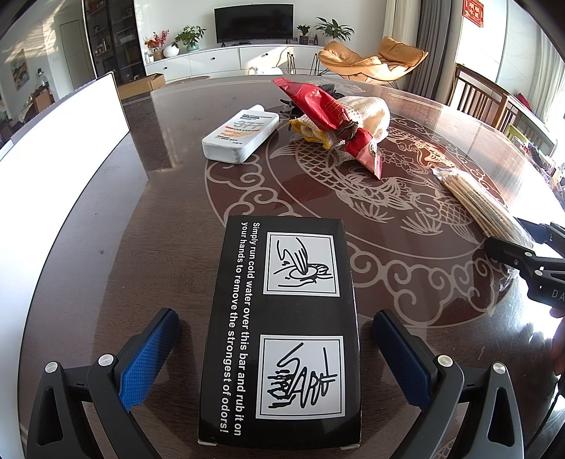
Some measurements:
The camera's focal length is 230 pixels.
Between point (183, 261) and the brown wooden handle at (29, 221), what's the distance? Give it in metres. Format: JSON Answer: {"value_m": null}
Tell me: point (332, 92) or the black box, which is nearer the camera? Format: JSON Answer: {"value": "black box"}
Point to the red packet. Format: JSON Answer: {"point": [329, 113]}
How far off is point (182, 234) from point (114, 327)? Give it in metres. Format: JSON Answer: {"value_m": 0.080}
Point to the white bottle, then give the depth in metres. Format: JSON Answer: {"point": [243, 132], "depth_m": 0.208}
